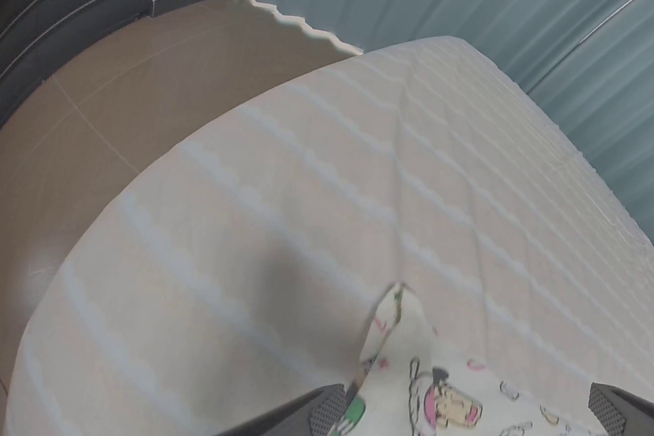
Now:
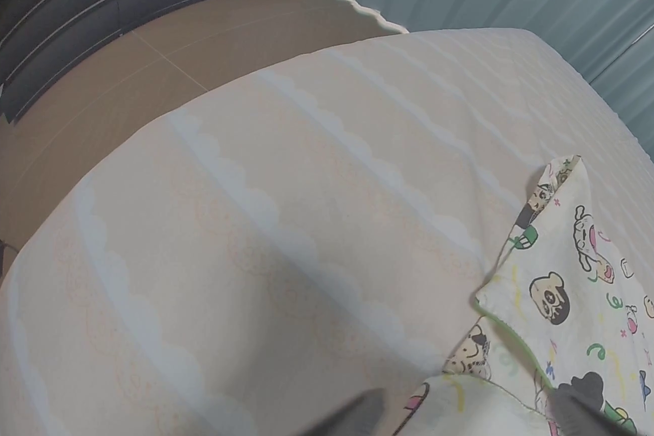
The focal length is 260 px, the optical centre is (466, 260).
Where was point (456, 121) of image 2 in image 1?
[261, 278]
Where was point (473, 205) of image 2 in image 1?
hidden
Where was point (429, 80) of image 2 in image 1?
[236, 208]
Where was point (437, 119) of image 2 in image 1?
[232, 289]
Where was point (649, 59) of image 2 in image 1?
[596, 61]
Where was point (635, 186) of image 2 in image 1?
[564, 233]
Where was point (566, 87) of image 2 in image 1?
[488, 112]
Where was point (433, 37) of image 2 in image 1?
[277, 103]
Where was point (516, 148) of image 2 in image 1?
[354, 284]
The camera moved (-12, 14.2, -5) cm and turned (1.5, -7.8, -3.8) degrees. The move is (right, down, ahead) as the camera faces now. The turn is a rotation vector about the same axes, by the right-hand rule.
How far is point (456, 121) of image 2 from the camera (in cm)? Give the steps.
Match in image 1: (261, 278)
Lens distortion: too large to triangulate
Depth ≈ 23.1 cm
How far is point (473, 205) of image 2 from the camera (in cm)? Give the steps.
Match in image 1: hidden, so can't triangulate
Depth ≈ 19.3 cm
